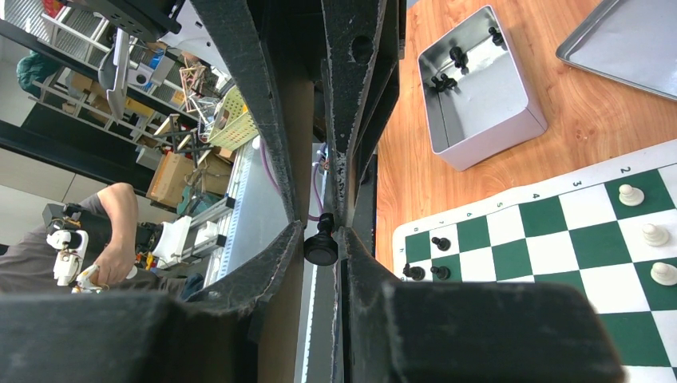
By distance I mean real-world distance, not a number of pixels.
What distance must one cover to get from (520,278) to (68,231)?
0.735 m

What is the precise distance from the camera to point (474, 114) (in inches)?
17.67

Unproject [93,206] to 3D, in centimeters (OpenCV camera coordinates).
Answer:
(-71.8, 5.0, 101.1)

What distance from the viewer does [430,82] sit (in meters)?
0.507

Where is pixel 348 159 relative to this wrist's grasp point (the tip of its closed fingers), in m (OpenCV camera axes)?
(0.011, -0.030, -0.017)

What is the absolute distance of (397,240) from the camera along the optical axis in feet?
1.515

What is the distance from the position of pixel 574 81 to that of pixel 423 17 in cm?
33.7

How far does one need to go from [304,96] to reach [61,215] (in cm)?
85.6

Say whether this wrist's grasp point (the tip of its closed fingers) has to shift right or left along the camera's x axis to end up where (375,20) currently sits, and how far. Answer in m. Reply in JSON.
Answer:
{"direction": "right", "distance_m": 0.018}

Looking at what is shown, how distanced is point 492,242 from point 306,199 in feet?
0.927

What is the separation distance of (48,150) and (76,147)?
0.833ft

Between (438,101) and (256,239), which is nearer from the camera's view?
(438,101)

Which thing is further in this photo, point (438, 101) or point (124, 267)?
point (124, 267)

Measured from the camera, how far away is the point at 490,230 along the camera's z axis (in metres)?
0.371

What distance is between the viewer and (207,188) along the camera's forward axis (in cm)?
304.9

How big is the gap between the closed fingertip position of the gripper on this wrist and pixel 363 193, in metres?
0.410

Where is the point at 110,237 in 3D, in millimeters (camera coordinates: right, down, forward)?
(-642, 137, 972)

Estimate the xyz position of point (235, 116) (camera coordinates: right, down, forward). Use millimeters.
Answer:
(-333, -247, 1149)

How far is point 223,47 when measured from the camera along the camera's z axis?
0.382 feet

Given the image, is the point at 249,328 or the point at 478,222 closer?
the point at 249,328

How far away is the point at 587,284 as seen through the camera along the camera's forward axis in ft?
0.945

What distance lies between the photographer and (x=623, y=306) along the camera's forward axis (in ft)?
0.871

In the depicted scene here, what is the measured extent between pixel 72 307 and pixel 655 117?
412 mm

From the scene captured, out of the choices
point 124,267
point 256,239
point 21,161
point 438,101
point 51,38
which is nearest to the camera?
point 438,101

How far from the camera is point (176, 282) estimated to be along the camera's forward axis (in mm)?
1155

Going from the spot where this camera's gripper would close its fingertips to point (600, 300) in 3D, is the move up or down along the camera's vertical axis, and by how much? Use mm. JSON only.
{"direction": "down", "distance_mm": 73}

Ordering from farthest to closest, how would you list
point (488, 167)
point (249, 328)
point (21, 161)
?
1. point (21, 161)
2. point (488, 167)
3. point (249, 328)
